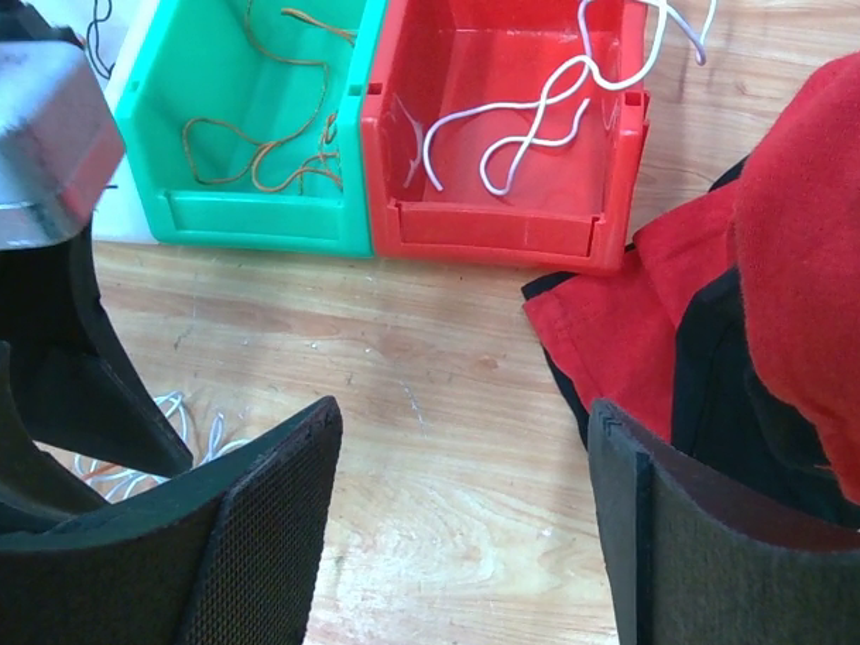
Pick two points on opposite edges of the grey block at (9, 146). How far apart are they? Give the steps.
True span ≈ 3.9 cm
Endpoints: (9, 43), (9, 249)
Apparent span = 249 - 43 = 206 px
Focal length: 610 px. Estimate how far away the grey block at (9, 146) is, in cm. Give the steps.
Depth = focal length × true span / apparent span = 610 × 3.9 / 206 = 11.5 cm
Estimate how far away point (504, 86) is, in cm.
35.6
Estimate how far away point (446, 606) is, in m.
0.269
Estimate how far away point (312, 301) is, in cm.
32.8
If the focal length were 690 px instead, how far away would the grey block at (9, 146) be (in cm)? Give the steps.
Depth = focal length × true span / apparent span = 690 × 3.9 / 206 = 13.1 cm
